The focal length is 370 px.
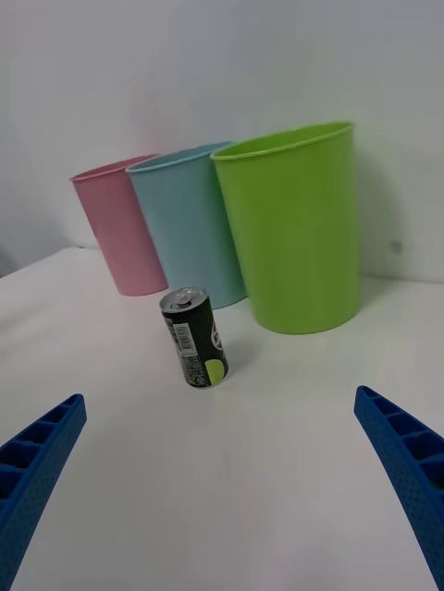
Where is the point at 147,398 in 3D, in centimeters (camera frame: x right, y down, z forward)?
(-8.1, 11.5, 41.5)

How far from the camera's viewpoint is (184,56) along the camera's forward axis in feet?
1.796

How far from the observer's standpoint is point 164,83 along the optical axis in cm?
59.5

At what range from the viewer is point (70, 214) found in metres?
1.017

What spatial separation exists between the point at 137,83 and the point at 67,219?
1.739ft

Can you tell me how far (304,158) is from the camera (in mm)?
347

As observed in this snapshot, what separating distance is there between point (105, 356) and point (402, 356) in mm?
377

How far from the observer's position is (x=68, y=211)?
101.3 cm

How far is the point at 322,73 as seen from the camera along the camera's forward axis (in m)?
0.442

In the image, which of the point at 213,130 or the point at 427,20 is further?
the point at 213,130

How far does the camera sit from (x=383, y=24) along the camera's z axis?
38.3cm

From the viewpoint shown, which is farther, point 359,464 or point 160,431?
point 160,431

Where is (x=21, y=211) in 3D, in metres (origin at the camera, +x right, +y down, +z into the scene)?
(-0.666, -0.294, 1.224)

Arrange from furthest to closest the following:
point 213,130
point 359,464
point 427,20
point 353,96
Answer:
point 213,130 > point 353,96 > point 427,20 > point 359,464

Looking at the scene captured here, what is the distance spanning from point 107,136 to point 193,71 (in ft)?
0.913

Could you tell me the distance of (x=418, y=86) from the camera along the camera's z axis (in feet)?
1.281

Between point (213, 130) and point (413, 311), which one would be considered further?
point (213, 130)

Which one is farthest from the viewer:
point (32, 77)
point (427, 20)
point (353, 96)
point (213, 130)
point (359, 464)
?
point (32, 77)

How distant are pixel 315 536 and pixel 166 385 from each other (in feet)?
0.755

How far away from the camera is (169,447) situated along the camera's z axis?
34.4cm

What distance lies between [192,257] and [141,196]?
4.34 inches

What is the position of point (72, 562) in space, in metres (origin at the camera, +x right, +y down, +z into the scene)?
(-0.109, 0.198, 0.269)

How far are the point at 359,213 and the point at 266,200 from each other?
19.3cm
